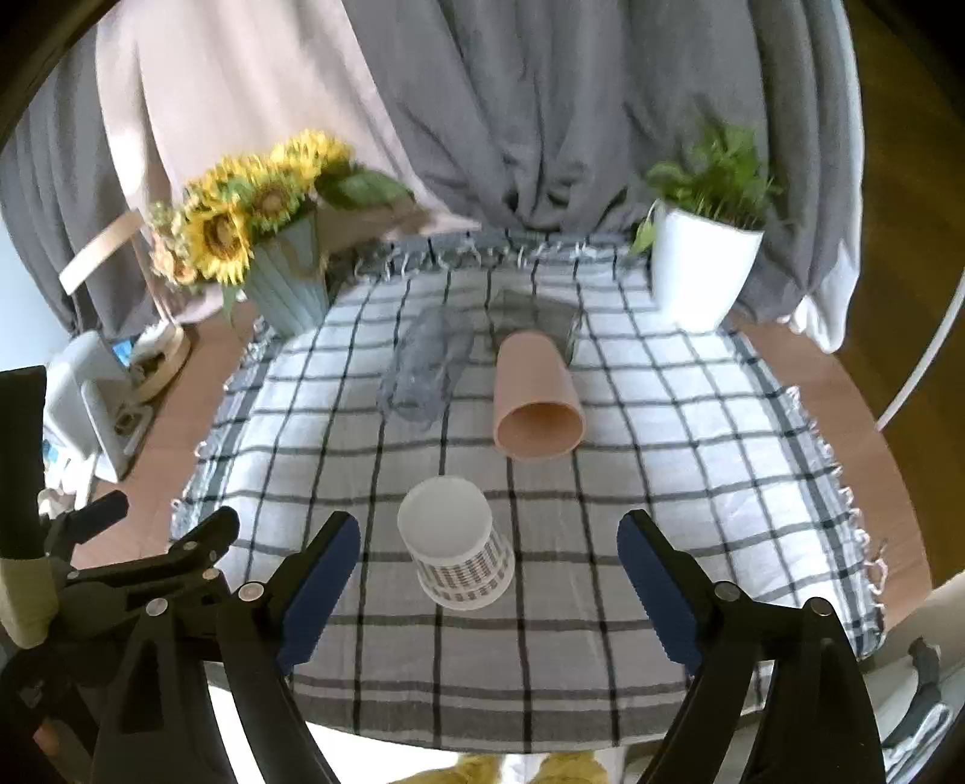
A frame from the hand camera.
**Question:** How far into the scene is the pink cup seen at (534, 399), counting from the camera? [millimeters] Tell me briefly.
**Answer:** 269 millimetres.

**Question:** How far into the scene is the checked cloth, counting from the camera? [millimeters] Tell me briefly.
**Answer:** 291 millimetres.

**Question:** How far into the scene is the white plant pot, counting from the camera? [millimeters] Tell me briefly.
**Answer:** 343 millimetres.

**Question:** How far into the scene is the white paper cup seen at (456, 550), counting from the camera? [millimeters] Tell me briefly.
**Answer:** 184 millimetres.

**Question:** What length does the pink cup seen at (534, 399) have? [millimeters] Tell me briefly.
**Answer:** Best guess, 116 millimetres.

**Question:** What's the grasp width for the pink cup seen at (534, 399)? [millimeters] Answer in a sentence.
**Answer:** I'd say 68 millimetres.

